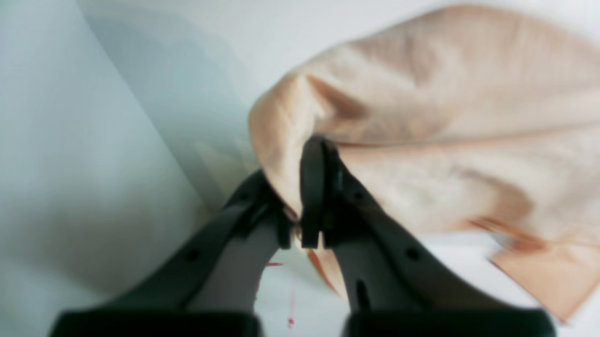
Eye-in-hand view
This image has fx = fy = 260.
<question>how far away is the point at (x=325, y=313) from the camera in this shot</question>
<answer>About 464 mm</answer>
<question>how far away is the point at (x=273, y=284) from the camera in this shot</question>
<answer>About 528 mm</answer>
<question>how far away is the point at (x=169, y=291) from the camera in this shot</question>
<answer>About 52 mm</answer>
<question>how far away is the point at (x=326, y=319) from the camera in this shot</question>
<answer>About 455 mm</answer>
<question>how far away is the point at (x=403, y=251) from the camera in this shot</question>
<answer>About 64 mm</answer>
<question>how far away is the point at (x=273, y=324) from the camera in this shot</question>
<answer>About 466 mm</answer>
